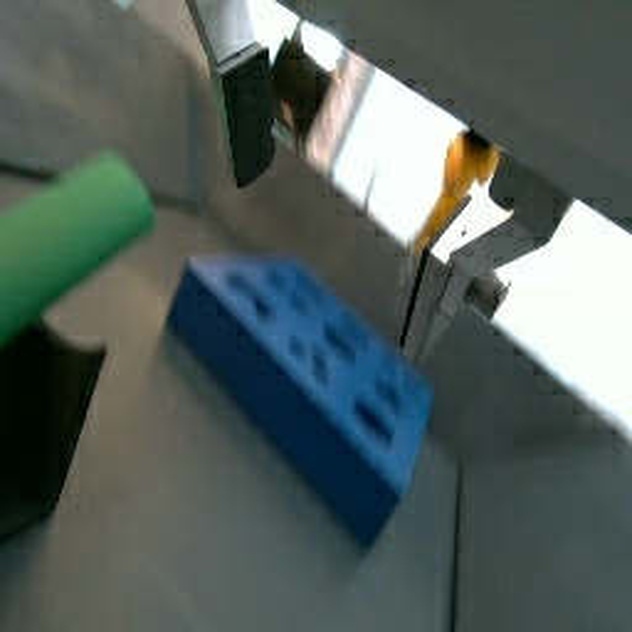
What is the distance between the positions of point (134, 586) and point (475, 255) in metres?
0.188

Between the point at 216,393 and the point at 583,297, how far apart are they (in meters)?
0.481

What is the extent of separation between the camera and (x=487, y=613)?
28.2 centimetres

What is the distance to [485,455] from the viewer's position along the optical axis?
0.498 meters

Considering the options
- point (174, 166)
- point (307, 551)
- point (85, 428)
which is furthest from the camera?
point (174, 166)

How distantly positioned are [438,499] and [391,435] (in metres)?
0.129

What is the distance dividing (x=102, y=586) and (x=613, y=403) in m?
0.584

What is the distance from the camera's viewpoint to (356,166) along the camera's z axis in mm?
641

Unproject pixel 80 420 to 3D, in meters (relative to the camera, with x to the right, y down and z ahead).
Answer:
(-0.102, 0.035, 0.170)

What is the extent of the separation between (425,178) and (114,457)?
536 mm

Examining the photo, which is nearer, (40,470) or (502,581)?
(40,470)

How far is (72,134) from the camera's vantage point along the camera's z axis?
0.433 metres

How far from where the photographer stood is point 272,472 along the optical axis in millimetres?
295

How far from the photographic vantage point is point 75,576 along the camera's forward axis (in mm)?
171

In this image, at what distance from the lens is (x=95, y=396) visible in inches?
9.72

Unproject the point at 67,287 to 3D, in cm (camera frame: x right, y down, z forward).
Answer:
(-10.6, -0.9, 16.8)

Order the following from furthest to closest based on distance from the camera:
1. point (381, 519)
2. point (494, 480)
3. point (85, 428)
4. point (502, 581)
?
point (494, 480), point (502, 581), point (381, 519), point (85, 428)

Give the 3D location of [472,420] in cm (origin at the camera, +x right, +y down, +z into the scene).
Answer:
(21.6, 10.4, 50.4)

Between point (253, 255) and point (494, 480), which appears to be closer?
point (494, 480)

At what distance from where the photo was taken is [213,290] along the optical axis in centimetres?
32.8

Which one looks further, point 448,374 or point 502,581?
point 448,374

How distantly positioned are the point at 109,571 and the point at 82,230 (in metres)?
0.120

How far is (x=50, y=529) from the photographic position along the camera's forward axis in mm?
179
